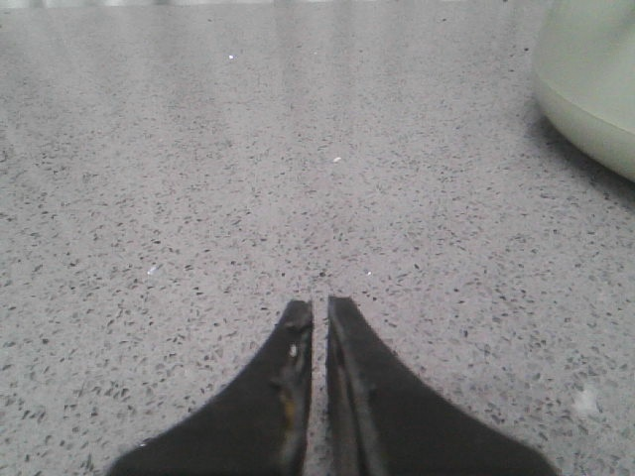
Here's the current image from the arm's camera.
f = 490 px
Input: Distance of pixel (134, 143) from the lens?
Output: I'd estimate 29.8 centimeters.
Input: So how far away from us is the pot seen at (590, 80) in this picture?
Output: Close to 22.6 centimeters.
Input: Find the depth of pixel (425, 233).
Output: Around 22.0 centimeters.
Input: So how far away from us is pixel (501, 141) in this picture?
Output: I'd say 29.4 centimeters.
